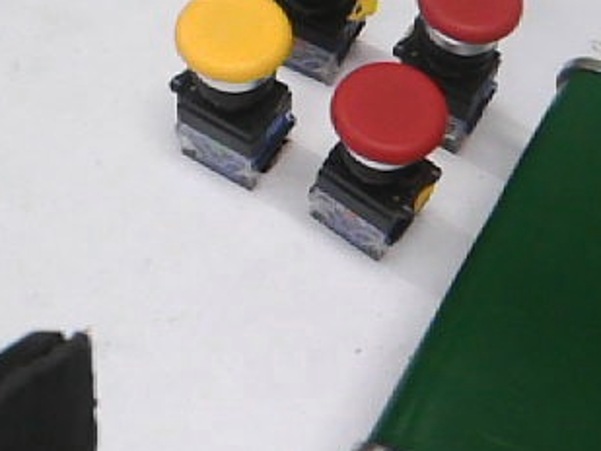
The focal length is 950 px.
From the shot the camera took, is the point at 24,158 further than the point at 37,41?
No

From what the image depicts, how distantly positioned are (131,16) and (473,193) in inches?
6.36

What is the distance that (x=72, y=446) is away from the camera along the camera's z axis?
11.8 centimetres

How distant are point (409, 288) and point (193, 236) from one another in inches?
3.26

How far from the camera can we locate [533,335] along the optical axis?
276mm

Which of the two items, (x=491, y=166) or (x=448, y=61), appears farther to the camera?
(x=491, y=166)

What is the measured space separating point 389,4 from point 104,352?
0.192m

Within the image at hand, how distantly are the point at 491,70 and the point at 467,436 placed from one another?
6.00 inches

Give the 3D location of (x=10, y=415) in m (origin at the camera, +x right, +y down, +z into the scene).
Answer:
(-0.029, 0.019, 0.102)

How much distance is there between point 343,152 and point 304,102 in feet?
0.244

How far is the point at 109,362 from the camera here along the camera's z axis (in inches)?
13.31

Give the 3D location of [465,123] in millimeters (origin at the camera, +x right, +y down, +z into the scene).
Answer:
(64, -40, 366)

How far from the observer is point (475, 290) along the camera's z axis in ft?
0.928

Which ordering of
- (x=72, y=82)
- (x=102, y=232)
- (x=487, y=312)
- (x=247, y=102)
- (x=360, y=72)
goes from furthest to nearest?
1. (x=72, y=82)
2. (x=102, y=232)
3. (x=247, y=102)
4. (x=360, y=72)
5. (x=487, y=312)

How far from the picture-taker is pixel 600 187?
0.986ft

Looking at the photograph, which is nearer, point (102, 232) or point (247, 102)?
point (247, 102)

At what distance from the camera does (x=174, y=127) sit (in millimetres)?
383

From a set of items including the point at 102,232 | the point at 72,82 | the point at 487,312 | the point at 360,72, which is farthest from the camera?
the point at 72,82

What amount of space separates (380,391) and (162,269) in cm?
9.0

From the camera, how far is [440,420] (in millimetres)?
263

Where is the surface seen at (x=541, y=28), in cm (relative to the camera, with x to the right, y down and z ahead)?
(10.7, -8.8, 41.4)

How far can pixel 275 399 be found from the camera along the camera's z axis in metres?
0.335

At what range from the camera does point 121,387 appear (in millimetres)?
334
